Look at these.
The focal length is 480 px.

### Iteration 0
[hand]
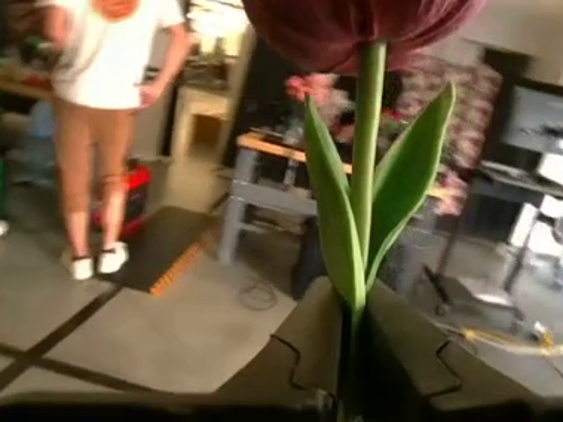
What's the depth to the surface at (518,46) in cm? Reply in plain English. Close to 445 cm.

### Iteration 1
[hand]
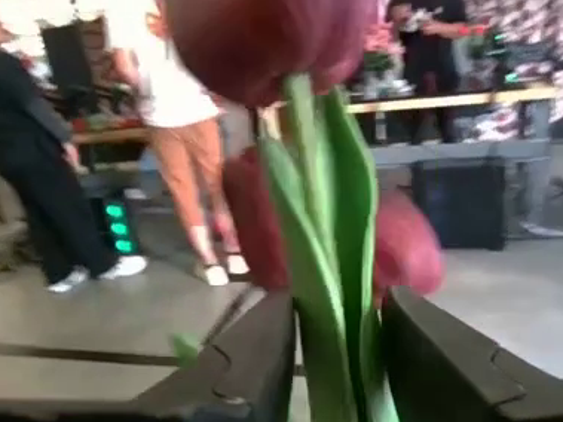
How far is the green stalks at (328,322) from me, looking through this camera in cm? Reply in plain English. It's 9 cm away.

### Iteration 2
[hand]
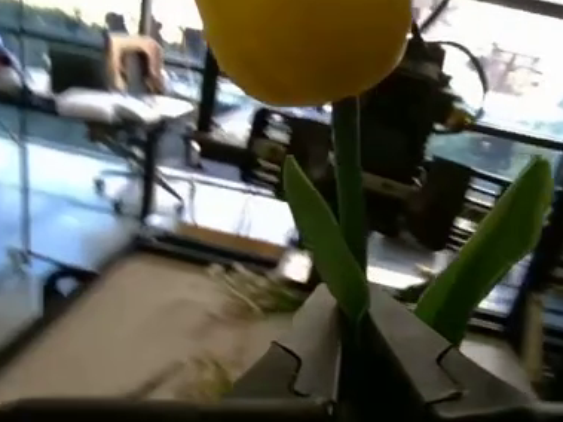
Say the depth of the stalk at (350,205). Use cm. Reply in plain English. I'd say 11 cm.
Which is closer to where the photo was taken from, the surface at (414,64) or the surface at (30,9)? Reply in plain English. It looks like the surface at (414,64) is nearer.

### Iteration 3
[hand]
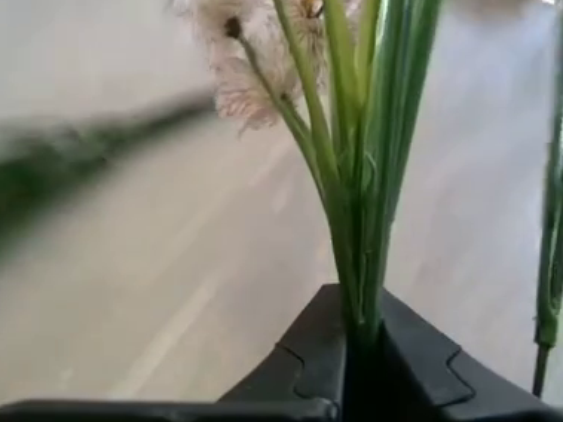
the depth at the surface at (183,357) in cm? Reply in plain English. Around 16 cm.
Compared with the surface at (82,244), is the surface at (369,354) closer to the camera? yes
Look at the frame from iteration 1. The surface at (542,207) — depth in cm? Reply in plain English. 278 cm or so.

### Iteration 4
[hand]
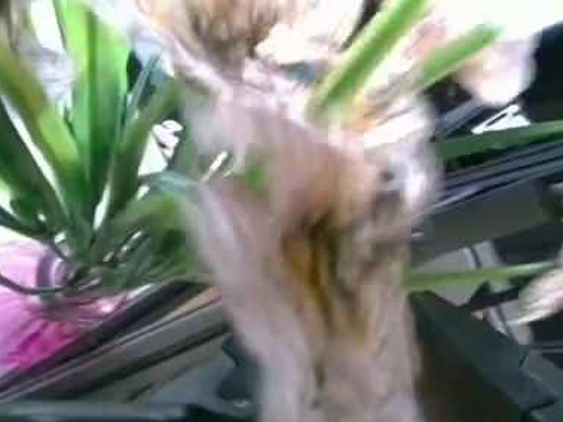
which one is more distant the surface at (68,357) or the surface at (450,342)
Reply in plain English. The surface at (68,357), by depth.
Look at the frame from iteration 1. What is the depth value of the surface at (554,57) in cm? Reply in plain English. The depth is 270 cm.
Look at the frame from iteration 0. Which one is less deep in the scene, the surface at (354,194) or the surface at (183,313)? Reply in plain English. The nearer one is the surface at (354,194).
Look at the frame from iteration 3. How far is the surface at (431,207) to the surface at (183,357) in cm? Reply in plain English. 12 cm or so.
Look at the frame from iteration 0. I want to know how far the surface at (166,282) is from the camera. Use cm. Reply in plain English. Approximately 261 cm.
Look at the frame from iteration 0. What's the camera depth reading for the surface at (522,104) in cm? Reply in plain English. That's 264 cm.
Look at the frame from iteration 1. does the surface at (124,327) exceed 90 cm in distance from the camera yes
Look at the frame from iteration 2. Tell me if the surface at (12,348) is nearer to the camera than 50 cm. no
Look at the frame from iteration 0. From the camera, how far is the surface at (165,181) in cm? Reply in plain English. 434 cm from the camera.
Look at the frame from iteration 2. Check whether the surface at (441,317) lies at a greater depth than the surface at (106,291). no
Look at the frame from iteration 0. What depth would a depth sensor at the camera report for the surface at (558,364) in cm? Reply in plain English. It's about 274 cm away.
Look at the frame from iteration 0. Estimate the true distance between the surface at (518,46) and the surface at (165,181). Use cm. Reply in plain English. Roughly 349 cm in a straight line.
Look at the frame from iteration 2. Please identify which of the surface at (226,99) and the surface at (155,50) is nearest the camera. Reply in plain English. Should be the surface at (226,99).
